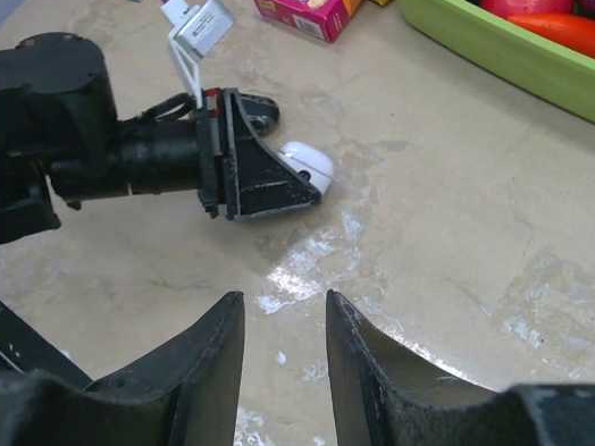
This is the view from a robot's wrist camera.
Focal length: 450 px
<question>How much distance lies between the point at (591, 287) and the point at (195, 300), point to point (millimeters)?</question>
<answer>approx. 324 millimeters</answer>
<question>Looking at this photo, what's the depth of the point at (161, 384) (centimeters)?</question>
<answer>approx. 7 centimeters</answer>
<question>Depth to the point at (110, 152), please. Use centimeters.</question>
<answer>approx. 32 centimeters</answer>
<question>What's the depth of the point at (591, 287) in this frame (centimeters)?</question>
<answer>approx. 35 centimeters</answer>
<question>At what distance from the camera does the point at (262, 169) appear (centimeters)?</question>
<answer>approx. 36 centimeters</answer>
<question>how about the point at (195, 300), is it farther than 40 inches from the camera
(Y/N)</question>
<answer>N</answer>
